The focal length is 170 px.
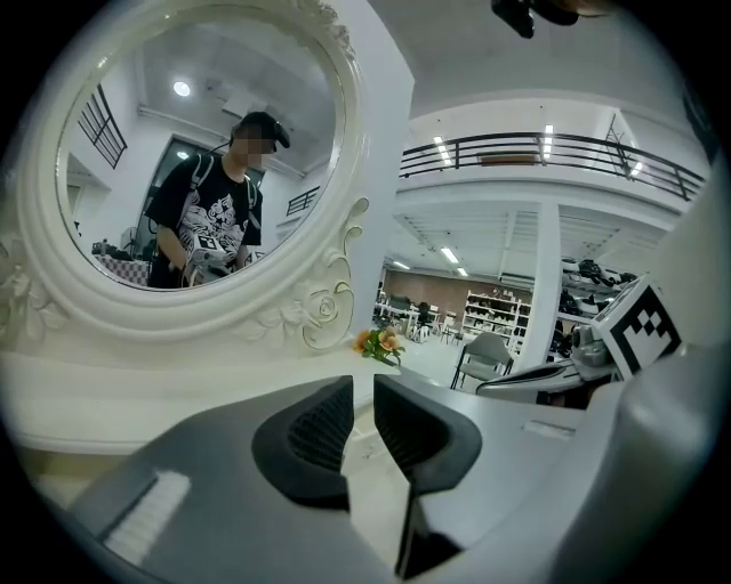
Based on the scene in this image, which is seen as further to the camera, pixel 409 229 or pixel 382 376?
pixel 409 229

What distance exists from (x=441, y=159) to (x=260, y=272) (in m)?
3.32

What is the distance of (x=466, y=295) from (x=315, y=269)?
496.0cm

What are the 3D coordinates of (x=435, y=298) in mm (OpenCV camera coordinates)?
(1959, 213, 4615)

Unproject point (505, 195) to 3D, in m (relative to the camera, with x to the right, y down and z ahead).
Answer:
(1.719, -1.176, 1.611)

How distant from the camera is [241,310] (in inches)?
7.29

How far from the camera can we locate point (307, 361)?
0.28m

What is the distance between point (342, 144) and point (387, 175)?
0.607ft

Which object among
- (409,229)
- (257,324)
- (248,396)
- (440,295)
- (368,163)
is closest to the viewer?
(248,396)

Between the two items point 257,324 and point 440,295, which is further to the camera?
point 440,295

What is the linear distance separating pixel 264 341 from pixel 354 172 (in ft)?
1.07

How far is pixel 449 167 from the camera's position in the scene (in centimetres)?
224.3

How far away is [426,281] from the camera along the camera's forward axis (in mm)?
4697

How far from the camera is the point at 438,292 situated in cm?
461.5

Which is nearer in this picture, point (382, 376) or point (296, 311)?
point (382, 376)

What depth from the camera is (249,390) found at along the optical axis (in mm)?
163

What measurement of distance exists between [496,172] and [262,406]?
277.0 cm

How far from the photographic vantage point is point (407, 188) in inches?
96.92

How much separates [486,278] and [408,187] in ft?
11.94

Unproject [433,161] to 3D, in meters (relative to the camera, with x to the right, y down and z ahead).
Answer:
(1.141, -2.192, 2.389)

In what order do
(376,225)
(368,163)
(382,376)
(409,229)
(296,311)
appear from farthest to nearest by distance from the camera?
(409,229) → (376,225) → (368,163) → (296,311) → (382,376)

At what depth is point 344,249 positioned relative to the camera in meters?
0.31

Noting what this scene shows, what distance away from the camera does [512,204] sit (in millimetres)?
1645
